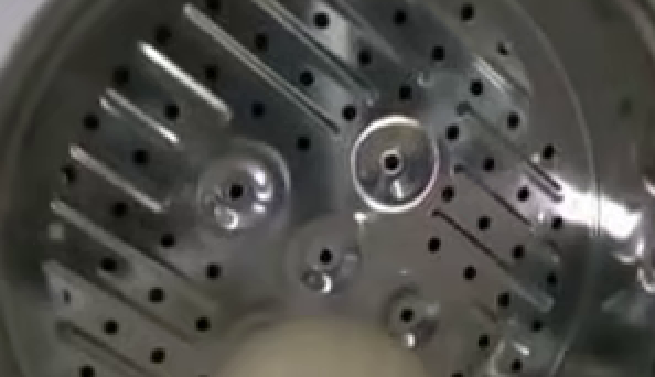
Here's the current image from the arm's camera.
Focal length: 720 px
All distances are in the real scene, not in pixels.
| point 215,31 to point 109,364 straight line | 15.0 centimetres. |
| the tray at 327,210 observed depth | 32.5 centimetres. |
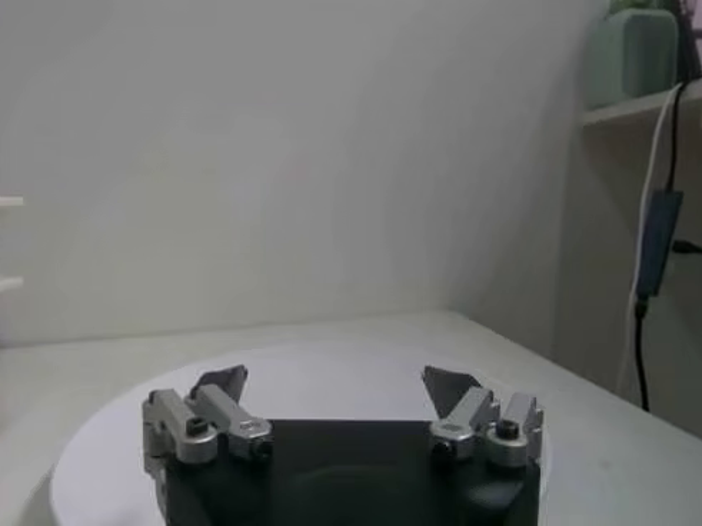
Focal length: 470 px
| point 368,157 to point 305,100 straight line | 11.8 centimetres. |
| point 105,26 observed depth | 57.0 centimetres. |
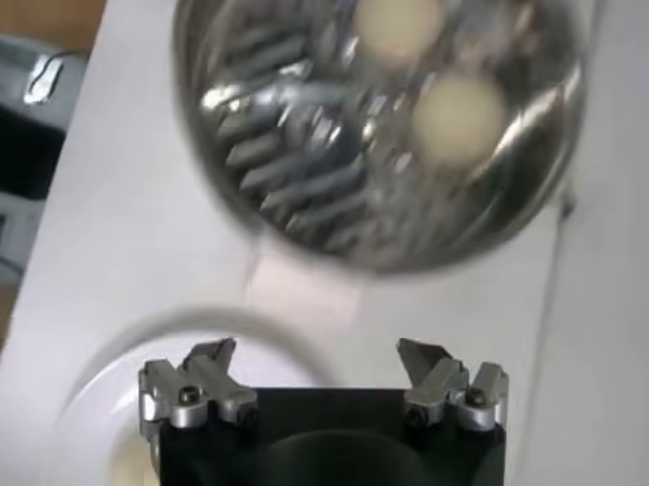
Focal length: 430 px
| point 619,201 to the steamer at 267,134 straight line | 46.4 centimetres. |
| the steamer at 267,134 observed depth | 35.4 centimetres. |
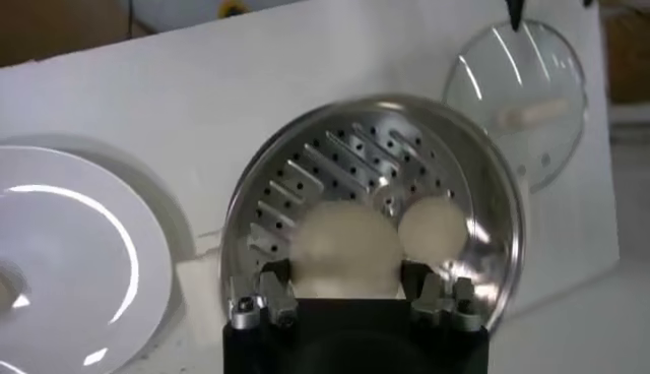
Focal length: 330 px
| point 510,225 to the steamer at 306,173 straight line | 21.7 centimetres. |
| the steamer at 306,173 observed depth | 34.3 centimetres. |
